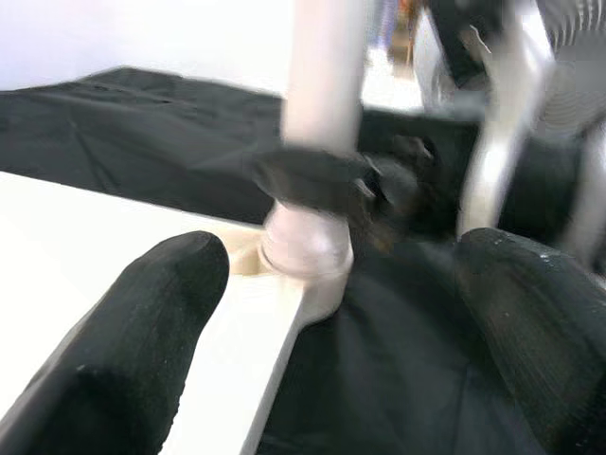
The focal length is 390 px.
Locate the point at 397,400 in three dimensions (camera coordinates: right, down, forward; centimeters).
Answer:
(4.7, 9.1, 20.3)

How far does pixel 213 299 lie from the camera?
9.0 centimetres

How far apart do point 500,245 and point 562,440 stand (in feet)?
0.121

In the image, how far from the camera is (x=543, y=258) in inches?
2.84

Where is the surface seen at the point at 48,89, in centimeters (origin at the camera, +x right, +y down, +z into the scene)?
(-33.4, -17.8, 49.8)

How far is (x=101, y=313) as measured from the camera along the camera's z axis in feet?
0.201

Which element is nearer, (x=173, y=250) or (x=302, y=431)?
(x=173, y=250)

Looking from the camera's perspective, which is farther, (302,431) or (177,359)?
(302,431)

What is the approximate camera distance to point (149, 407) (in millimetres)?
62

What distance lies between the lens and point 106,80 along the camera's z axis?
0.558m

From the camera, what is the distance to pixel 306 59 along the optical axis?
0.187 metres

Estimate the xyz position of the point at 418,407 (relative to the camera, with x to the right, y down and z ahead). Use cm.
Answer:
(5.8, 9.3, 20.1)

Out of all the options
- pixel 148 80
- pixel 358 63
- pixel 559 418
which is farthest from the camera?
pixel 148 80

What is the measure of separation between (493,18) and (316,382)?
17.9cm

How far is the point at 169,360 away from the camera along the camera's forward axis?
6.6 centimetres

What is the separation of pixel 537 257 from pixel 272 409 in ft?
0.520

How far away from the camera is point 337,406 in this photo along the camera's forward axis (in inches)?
7.80

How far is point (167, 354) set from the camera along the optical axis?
0.216 ft

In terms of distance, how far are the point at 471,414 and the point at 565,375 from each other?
6.33 inches

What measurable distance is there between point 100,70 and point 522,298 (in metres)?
0.625

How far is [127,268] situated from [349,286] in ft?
0.696

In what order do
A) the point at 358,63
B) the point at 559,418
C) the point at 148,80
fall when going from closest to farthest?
the point at 559,418 → the point at 358,63 → the point at 148,80

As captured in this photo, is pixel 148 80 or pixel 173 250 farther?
pixel 148 80
